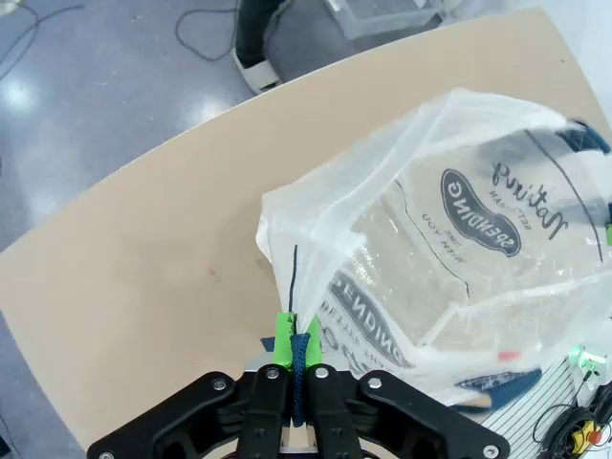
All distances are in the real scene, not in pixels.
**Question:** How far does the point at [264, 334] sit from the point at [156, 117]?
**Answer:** About 114.6 cm

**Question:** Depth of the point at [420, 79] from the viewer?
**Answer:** About 46.3 cm

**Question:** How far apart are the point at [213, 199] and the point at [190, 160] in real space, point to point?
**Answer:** About 5.8 cm

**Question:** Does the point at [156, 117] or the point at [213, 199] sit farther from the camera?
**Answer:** The point at [156, 117]

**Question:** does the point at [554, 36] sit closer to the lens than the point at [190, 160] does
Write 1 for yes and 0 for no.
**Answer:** 0

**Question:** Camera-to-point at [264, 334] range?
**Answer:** About 40.8 cm

